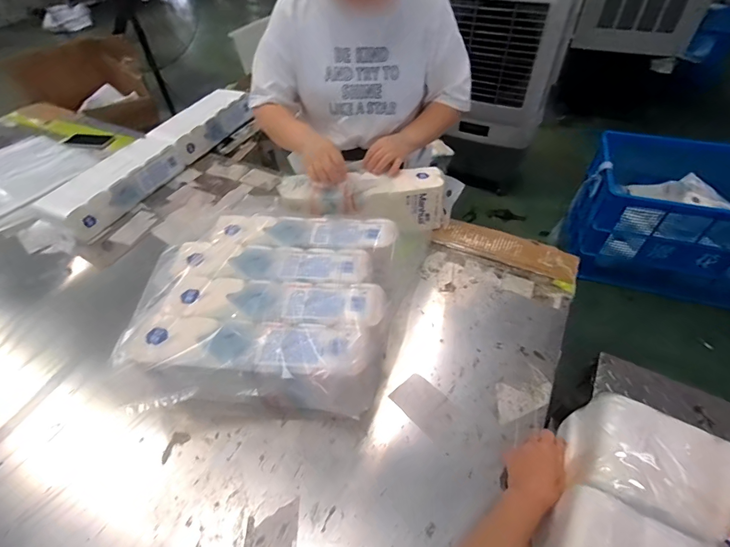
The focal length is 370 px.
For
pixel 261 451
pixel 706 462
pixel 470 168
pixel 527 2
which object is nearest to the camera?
pixel 706 462

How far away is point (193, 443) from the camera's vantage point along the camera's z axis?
0.62 m

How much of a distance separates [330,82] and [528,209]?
1.64m

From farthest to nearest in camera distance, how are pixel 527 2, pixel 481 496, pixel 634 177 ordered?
1. pixel 634 177
2. pixel 527 2
3. pixel 481 496

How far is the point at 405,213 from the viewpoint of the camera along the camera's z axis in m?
0.91

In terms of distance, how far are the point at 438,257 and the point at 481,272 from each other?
10.5cm

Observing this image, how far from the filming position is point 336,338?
58.8 centimetres

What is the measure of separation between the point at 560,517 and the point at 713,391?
1.33 m

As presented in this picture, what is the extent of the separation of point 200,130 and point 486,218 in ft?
5.25

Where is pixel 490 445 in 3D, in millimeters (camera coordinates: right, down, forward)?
(199, 272, 591)

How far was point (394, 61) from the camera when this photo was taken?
0.87 metres

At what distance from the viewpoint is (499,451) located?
0.58 meters

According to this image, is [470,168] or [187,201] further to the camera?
[470,168]

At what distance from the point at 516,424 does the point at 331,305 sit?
362 millimetres

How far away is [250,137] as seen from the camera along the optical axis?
1346 mm

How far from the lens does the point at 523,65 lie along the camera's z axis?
5.994 feet

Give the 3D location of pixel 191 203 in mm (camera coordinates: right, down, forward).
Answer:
(-493, -199, 1062)

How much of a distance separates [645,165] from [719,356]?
0.92 m

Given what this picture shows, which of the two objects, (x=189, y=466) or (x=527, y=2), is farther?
(x=527, y=2)

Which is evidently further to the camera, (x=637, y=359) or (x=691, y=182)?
(x=691, y=182)

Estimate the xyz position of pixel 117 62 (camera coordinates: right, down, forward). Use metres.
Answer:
(-1.094, -0.935, 1.647)

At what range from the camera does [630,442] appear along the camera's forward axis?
44.5 cm

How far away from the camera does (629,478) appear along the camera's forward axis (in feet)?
1.39
